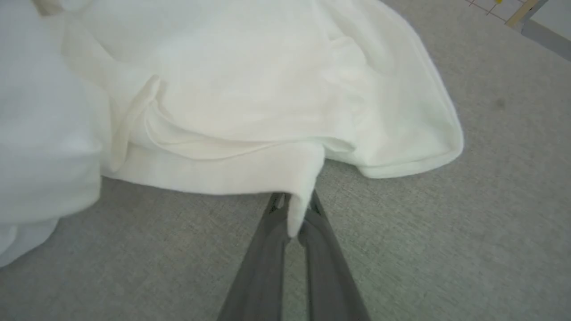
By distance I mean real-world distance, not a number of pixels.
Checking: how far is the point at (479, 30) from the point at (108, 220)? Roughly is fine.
Best guess: 0.30m.
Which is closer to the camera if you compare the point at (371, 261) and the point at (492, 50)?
The point at (371, 261), by the look of it.
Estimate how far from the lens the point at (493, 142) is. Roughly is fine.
0.13m.
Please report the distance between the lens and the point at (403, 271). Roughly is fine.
Close to 0.10m.
